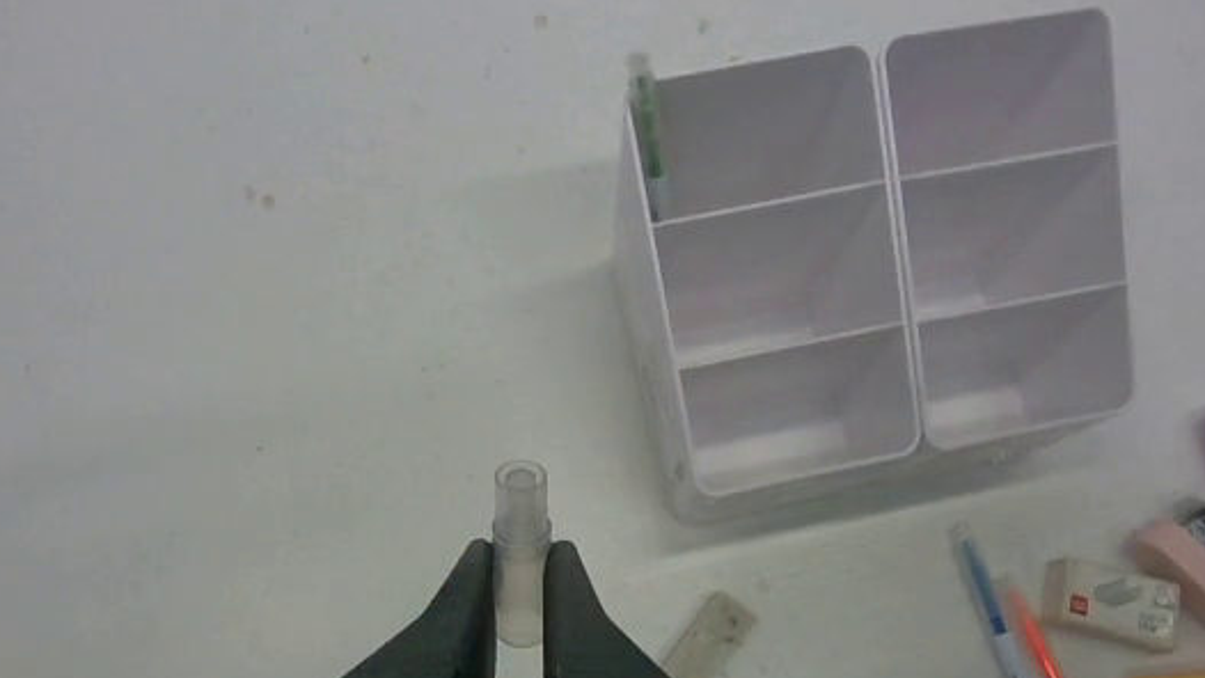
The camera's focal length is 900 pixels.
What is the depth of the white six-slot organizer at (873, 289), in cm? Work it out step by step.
True size ≈ 16.7 cm
Edge pixels: (844, 49), (915, 471)
Size in pixels = √((915 - 844)² + (471 - 49)²) = 428 px
Depth = focal length · true size / size in pixels = 900 · 16.7 / 428 = 35.1 cm
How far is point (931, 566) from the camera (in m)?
0.41
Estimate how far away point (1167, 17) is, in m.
0.50
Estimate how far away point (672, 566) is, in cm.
41.2
